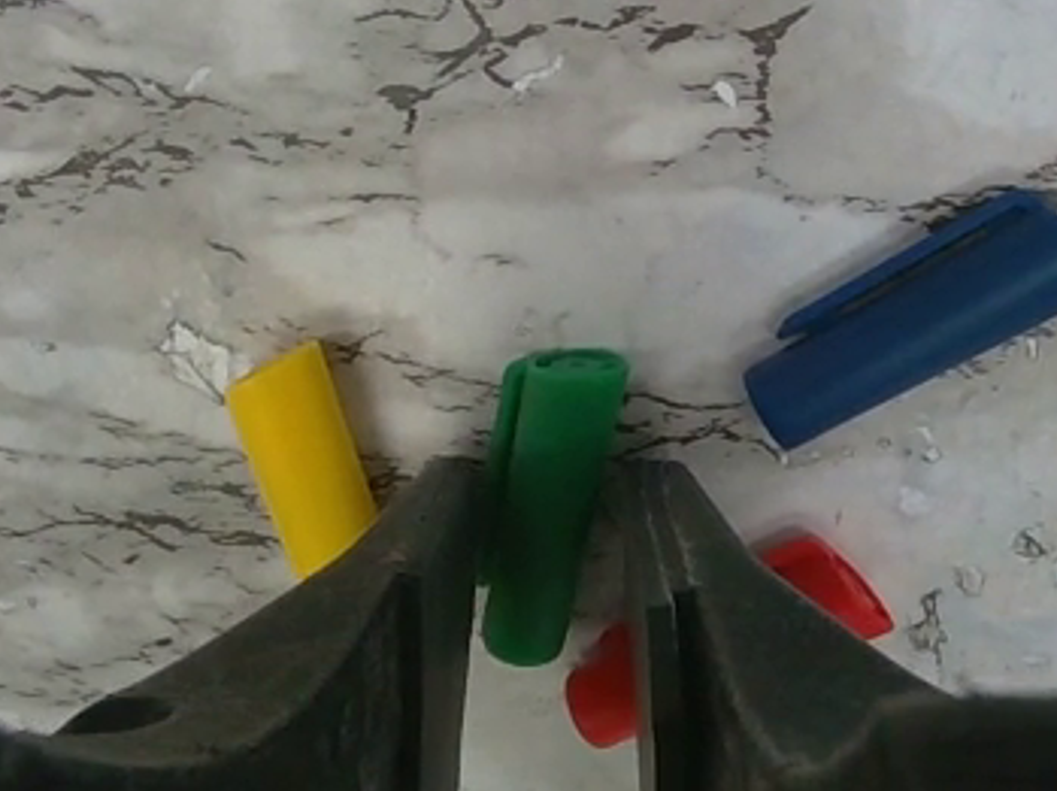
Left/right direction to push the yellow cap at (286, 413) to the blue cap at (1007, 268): right.
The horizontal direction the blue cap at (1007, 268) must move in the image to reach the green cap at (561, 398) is left.
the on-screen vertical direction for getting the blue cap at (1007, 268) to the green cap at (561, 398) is down
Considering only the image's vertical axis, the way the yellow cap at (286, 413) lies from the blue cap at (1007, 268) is down.
